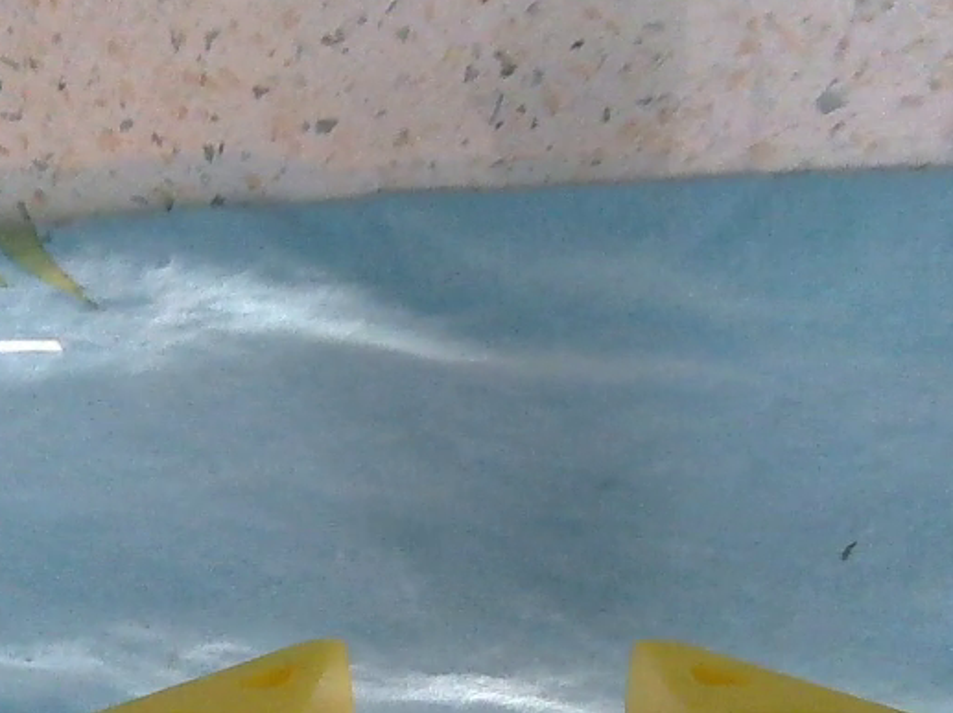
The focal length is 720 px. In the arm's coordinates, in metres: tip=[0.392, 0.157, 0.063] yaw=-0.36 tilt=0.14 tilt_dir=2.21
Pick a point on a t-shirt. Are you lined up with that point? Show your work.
T-shirt: at (493, 437)
Where the gripper would land: (516, 491)
Error right in the picture ≈ -0.004 m
Error up in the picture ≈ 0.011 m
Picture right, in the arm's axes = (cos(yaw), sin(yaw)) = (cos(-0.36), sin(-0.36)) = (0.936, -0.352)
Picture up, in the arm's axes = (-sin(yaw), cos(yaw)) = (0.352, 0.936)
Move = error right × picture right + error up × picture up = -0.004 × (0.936, -0.352) + 0.011 × (0.352, 0.936) = (0.000, 0.012) m
Target = tip + move = (0.392, 0.157) + (0.000, 0.012) = (0.392, 0.169) m
Distance to move = √(0.000² + 0.012²) = 0.012 m
Lined up (within 0.02 m)? 0.012 < 0.02, so yes
